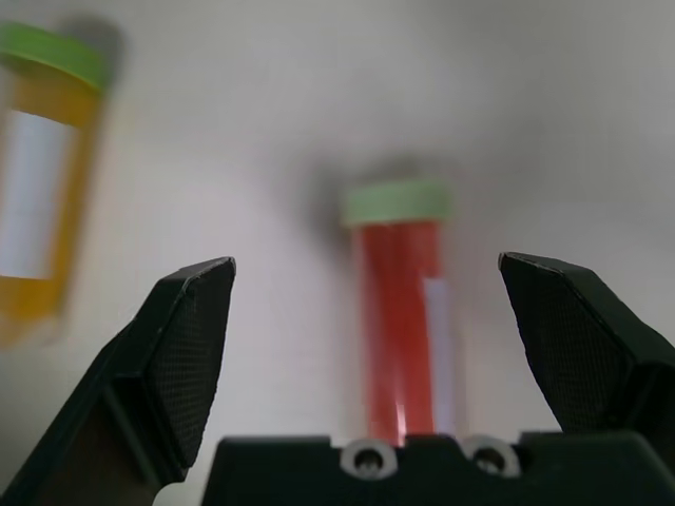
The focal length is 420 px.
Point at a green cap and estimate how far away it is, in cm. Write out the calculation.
Pixel: (408, 200)
Edge pixels: (344, 205), (448, 198)
Span in the image = √((448 - 344)² + (205 - 198)²) = 104 px
Physical span ≈ 3.2 cm
Distance = focal length · physical span / span in the image = 420 · 3.2 / 104 = 12.9 cm
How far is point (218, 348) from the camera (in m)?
0.089
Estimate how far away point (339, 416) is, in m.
0.144
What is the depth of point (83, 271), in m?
0.156
